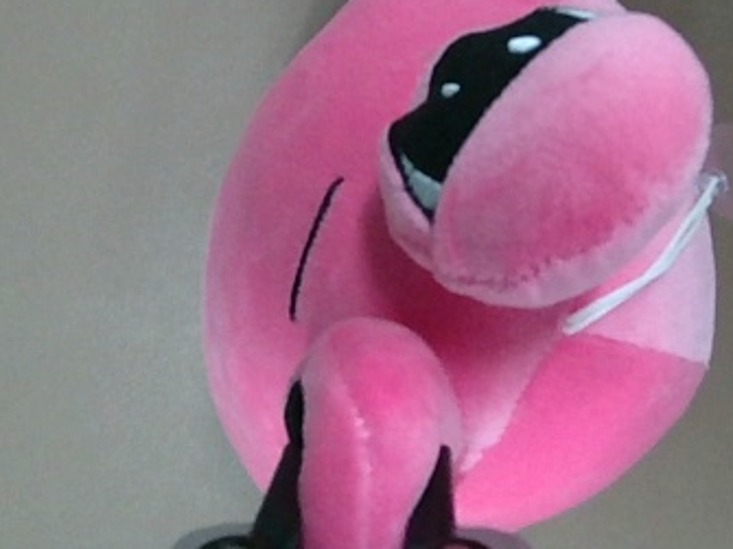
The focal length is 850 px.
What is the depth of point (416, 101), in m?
0.163
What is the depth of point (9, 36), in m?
0.308
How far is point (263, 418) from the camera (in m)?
0.178
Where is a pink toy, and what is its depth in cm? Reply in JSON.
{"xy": [460, 241], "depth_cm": 15.0}
